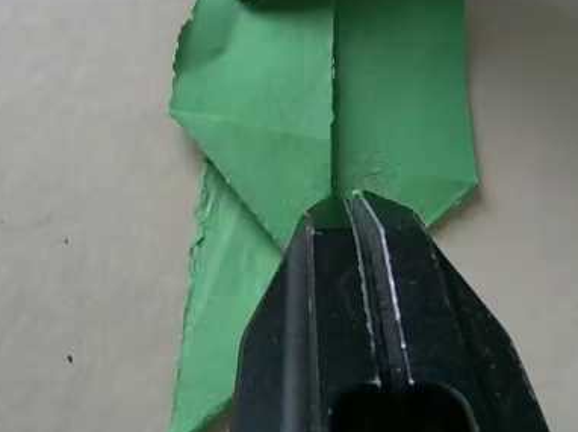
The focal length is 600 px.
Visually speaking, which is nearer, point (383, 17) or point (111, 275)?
point (111, 275)

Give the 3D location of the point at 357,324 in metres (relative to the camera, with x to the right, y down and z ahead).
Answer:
(0.007, 0.011, 0.064)

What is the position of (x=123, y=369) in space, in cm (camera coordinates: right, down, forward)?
(-3.4, 3.2, 12.7)

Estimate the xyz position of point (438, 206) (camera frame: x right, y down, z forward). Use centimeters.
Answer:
(3.8, -0.3, 14.9)

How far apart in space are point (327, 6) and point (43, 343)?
4.57 inches

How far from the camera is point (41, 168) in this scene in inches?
5.52

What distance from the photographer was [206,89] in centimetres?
15.2

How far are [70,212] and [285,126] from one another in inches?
2.17

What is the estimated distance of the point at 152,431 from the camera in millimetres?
123

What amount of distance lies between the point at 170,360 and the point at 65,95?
0.234ft

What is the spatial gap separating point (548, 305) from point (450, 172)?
41 mm

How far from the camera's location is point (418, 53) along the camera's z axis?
17.0cm

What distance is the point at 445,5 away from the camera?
0.180 metres

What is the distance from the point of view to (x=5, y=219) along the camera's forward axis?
133 mm

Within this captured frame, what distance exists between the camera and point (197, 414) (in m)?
0.122

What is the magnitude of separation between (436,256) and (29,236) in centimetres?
9.7

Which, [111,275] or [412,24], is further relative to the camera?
[412,24]

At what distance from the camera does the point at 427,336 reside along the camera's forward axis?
62 millimetres

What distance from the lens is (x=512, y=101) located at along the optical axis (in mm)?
174
